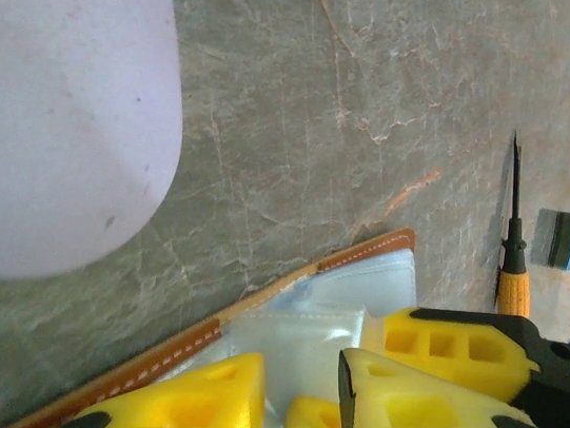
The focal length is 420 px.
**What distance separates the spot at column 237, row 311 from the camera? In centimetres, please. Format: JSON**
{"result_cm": 11.2}

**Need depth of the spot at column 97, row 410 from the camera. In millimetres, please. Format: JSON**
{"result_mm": 67}

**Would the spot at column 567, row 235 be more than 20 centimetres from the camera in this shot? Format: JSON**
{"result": true}

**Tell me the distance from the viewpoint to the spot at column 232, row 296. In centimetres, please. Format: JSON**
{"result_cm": 11.1}

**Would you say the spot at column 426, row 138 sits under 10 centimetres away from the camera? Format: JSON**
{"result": false}

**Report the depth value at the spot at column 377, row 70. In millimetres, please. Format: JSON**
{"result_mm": 146}

